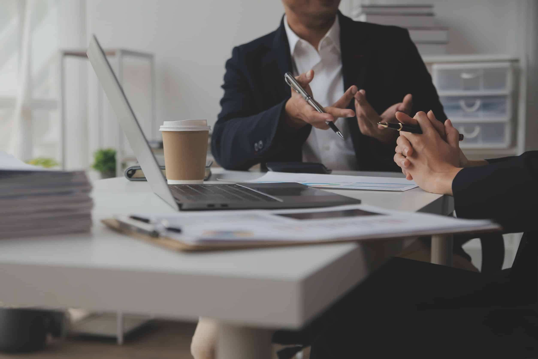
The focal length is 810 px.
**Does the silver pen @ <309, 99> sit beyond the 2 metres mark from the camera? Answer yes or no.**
no

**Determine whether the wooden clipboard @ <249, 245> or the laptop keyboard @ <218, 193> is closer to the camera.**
wooden clipboard

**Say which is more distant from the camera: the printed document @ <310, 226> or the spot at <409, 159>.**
spot at <409, 159>

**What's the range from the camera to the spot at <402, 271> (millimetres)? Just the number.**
946

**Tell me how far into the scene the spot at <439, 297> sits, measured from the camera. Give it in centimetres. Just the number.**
87.8

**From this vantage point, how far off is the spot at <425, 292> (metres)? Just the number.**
0.891

